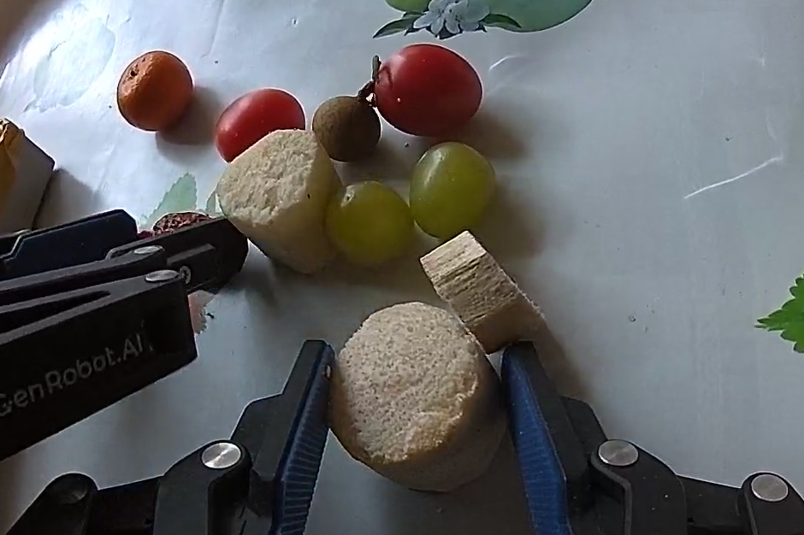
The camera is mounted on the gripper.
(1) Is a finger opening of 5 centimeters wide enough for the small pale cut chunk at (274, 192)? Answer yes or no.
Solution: Yes
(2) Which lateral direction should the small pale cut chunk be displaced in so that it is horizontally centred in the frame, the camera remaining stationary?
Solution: Right
